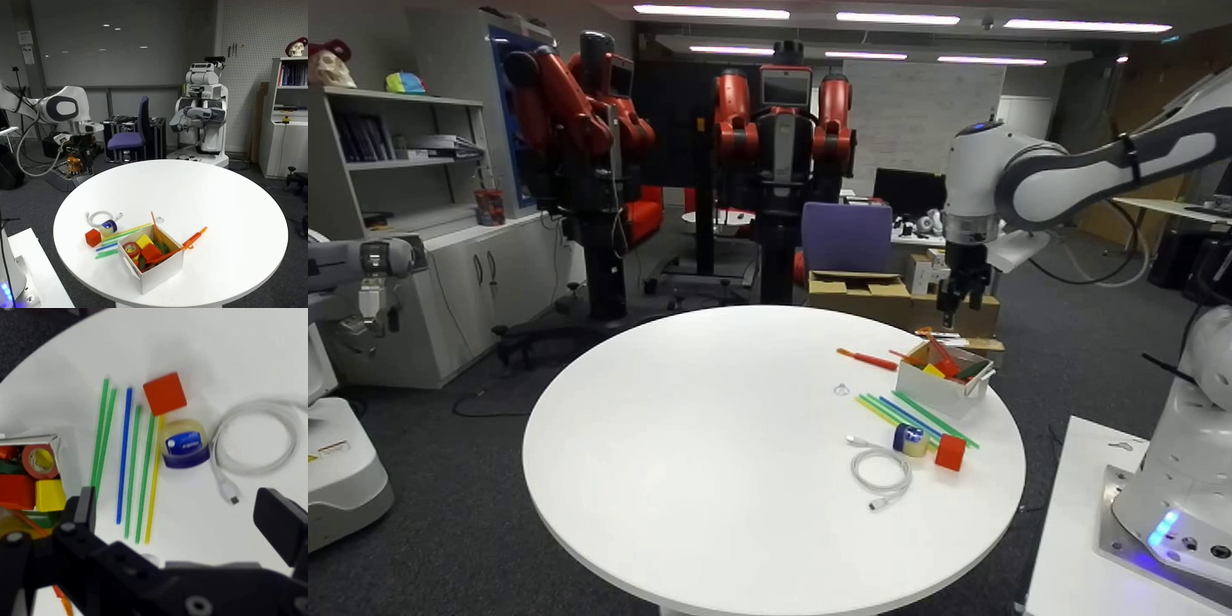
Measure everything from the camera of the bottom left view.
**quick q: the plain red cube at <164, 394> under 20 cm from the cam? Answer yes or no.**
no

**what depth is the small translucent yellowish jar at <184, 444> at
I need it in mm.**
443 mm

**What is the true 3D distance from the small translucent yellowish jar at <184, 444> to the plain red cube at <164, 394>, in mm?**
80 mm

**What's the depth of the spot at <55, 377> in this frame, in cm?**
46.6 cm

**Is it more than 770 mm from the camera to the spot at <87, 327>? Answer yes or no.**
no

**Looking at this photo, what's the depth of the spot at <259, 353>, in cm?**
43.8 cm

